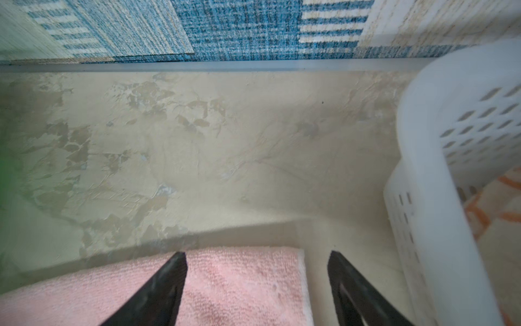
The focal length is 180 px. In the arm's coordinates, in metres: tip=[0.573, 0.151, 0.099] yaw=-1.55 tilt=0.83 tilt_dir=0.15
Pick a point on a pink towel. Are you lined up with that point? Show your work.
Pink towel: pixel (245, 285)
Where the gripper would land if lowered straight down: (267, 251)
Error right in the picture ~ -0.020 m
Error up in the picture ~ -0.026 m
Picture right, in the arm's axes = (cos(yaw), sin(yaw)) = (cos(-1.55), sin(-1.55)) = (0.021, -1.000)
Picture up, in the arm's axes = (-sin(yaw), cos(yaw)) = (1.000, 0.021)
Move = error right * picture right + error up * picture up = -0.020 * (0.021, -1.000) + (-0.026) * (1.000, 0.021) = (-0.026, 0.019) m
Goal = tip + move = (0.573, 0.151) + (-0.026, 0.019) = (0.547, 0.170) m
Length of the move = sqrt((-0.026)**2 + 0.019**2) = 0.032 m
Lined up (within 0.02 m)? 0.032 >= 0.02, so no
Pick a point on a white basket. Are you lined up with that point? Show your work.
White basket: pixel (458, 120)
Where the gripper would land if lowered straight down: (267, 251)
Error right in the picture ~ 0.115 m
Error up in the picture ~ 0.069 m
Picture right, in the arm's axes = (cos(yaw), sin(yaw)) = (cos(-1.55), sin(-1.55)) = (0.021, -1.000)
Picture up, in the arm's axes = (-sin(yaw), cos(yaw)) = (1.000, 0.021)
Move = error right * picture right + error up * picture up = 0.115 * (0.021, -1.000) + 0.069 * (1.000, 0.021) = (0.071, -0.114) m
Goal = tip + move = (0.573, 0.151) + (0.071, -0.114) = (0.644, 0.037) m
Length of the move = sqrt(0.071**2 + (-0.114)**2) = 0.134 m
Lined up (within 0.02 m)? 0.134 >= 0.02, so no
